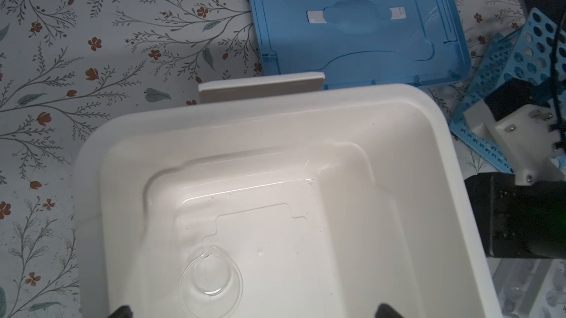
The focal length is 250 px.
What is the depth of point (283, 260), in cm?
30.9
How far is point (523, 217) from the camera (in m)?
0.195
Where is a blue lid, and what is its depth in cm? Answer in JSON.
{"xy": [356, 20], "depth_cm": 37.7}
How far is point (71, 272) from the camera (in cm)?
27.3
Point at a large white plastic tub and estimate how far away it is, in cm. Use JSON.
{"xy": [268, 214], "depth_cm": 31.6}
